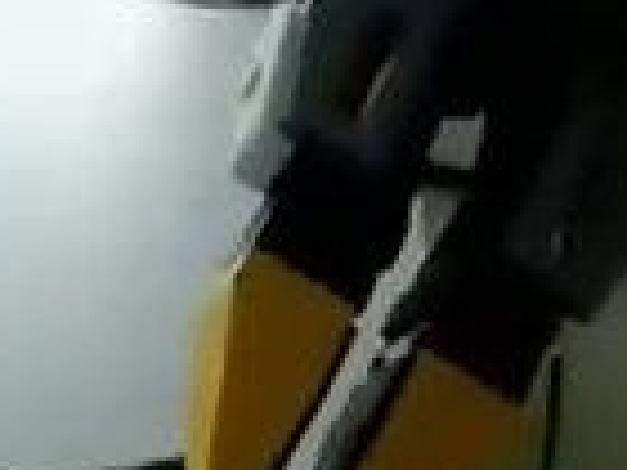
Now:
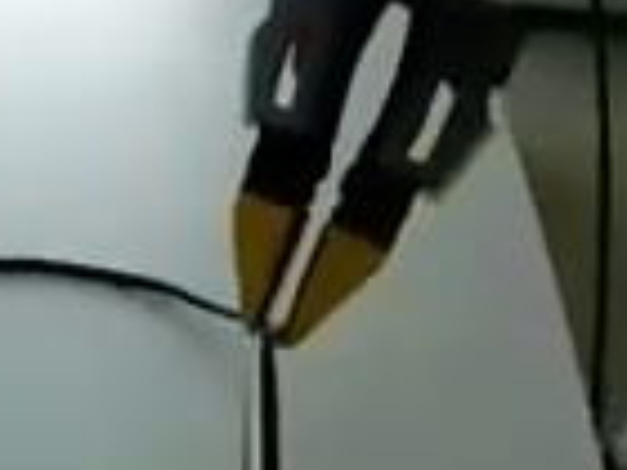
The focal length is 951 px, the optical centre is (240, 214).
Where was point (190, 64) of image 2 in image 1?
[140, 210]
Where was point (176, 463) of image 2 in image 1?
out of view
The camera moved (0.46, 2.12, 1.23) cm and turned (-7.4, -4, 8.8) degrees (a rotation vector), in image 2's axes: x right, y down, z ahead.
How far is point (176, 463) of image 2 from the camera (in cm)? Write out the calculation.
Match in image 1: out of view, so can't triangulate
Depth ≈ 35.2 cm
